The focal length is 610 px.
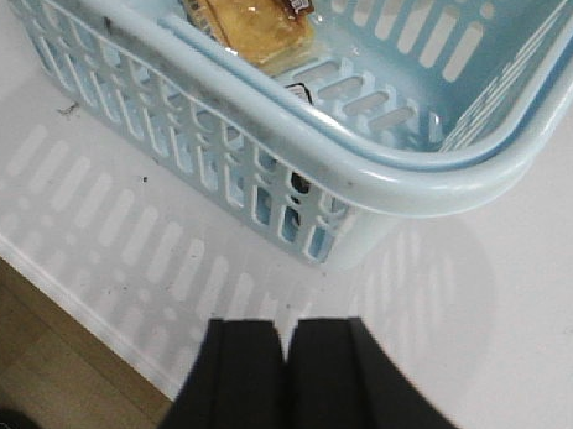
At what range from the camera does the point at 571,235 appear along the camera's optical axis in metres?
0.424

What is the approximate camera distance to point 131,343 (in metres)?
0.357

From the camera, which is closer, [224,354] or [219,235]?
[224,354]

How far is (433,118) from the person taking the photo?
441 mm

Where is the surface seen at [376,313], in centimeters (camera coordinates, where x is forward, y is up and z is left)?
(38.3, -6.2, -5.6)

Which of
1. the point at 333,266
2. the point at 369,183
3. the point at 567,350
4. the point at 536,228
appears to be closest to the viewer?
the point at 369,183

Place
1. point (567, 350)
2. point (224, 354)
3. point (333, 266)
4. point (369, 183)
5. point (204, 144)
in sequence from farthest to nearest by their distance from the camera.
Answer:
point (567, 350) > point (333, 266) > point (204, 144) > point (369, 183) > point (224, 354)

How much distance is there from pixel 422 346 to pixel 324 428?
1.011 ft

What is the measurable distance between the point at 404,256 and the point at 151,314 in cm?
16.5

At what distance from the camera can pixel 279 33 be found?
399mm

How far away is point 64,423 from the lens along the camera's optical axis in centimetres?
105.9

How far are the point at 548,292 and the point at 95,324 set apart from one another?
0.286 metres

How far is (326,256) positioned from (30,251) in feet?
0.593

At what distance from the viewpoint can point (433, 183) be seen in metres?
0.207

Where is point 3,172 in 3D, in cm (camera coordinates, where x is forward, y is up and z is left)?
(39.1, 2.7, 18.2)

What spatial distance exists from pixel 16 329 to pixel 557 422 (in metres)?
0.995

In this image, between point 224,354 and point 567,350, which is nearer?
point 224,354

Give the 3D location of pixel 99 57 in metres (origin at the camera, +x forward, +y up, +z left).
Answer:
(0.311, 0.081, 0.096)

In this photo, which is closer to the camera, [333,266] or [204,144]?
[204,144]

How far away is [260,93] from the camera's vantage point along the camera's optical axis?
0.215 meters

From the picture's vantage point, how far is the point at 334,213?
28.9cm

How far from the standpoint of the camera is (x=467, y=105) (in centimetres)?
42.0

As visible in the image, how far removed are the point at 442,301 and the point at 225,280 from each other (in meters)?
0.138
